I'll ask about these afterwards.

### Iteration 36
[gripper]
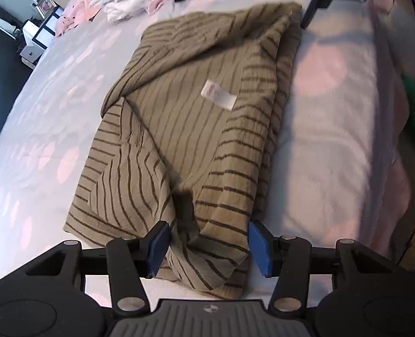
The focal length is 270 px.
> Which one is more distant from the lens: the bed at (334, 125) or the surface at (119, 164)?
the surface at (119, 164)
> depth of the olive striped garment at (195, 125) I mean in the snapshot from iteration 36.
22.3cm
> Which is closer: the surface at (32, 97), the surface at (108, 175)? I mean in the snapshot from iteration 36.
the surface at (108, 175)

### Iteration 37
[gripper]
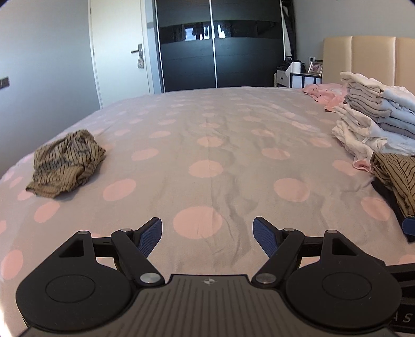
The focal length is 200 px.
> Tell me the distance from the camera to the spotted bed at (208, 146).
52.8cm
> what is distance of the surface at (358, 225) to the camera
23.7cm
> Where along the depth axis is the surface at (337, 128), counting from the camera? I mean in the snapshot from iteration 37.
50.7cm
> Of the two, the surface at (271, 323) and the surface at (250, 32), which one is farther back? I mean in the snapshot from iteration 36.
the surface at (250, 32)
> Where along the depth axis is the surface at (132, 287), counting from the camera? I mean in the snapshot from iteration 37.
5.5cm
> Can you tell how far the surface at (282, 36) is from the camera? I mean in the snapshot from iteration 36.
23.5cm
